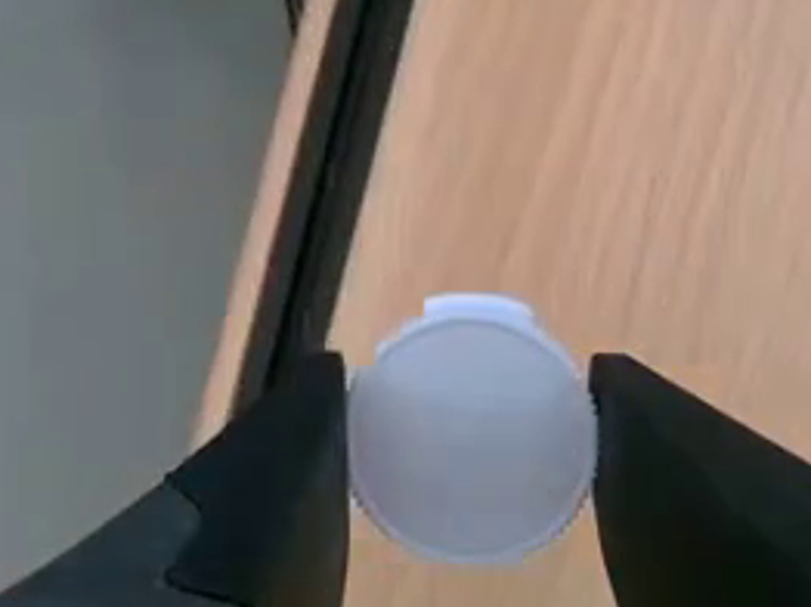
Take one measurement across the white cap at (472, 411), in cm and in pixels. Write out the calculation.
Real span ~ 2.7 cm
Edge pixels: (472, 295), (472, 562)
Span in the image = 562 - 295 = 267 px
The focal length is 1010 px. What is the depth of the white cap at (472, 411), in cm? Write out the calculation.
Distance = focal length * real span / span in the image = 1010 * 2.7 / 267 = 10.2 cm
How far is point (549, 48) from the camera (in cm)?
18.9
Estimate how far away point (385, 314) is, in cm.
18.8
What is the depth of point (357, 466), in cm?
10.4
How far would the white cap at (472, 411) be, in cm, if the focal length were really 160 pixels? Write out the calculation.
Distance = focal length * real span / span in the image = 160 * 2.7 / 267 = 1.6 cm
